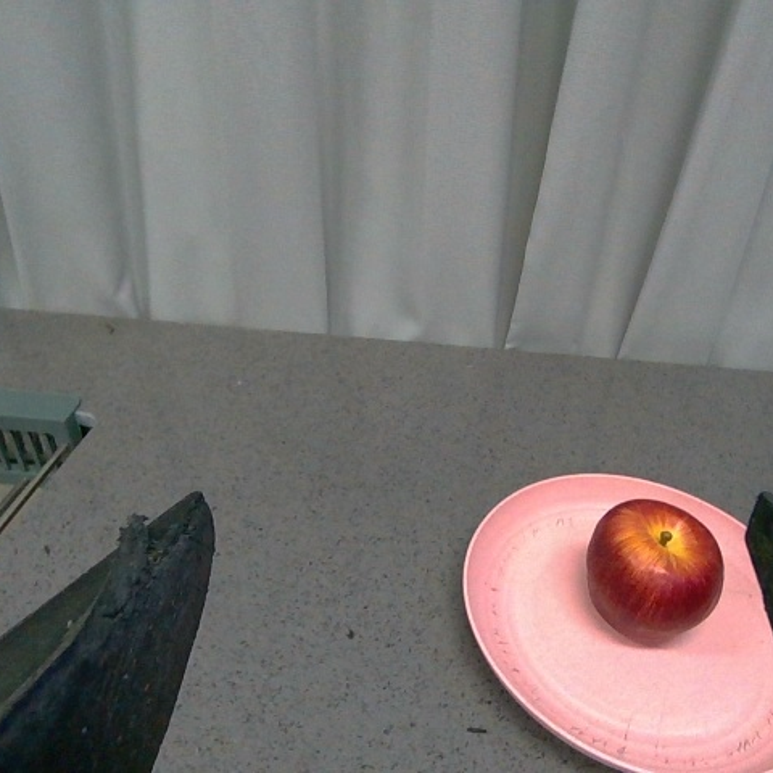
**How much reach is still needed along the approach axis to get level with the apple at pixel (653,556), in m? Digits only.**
0.199

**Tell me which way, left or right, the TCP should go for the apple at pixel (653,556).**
right

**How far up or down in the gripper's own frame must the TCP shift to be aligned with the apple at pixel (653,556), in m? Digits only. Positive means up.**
-0.202

